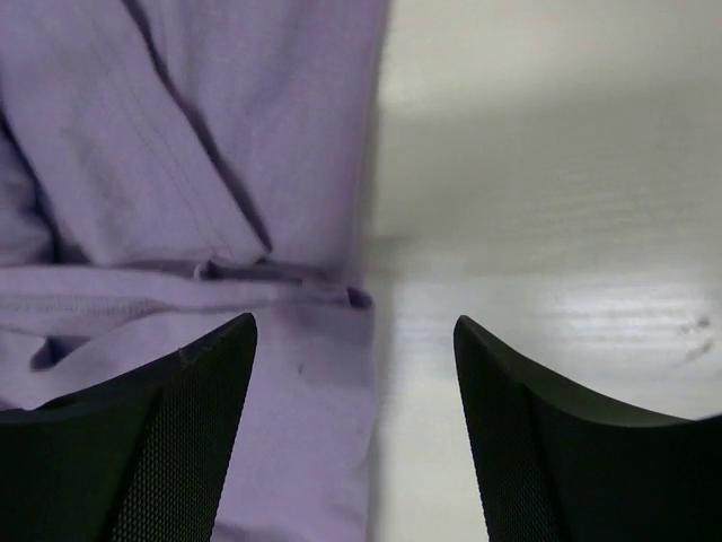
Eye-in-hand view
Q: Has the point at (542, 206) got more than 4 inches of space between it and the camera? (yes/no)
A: Yes.
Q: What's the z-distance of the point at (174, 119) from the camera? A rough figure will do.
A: About 6 inches.
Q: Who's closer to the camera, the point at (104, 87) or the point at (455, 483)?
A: The point at (104, 87).
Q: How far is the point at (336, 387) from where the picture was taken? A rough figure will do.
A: About 7 inches.
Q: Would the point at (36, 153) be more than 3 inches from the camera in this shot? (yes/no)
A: Yes.
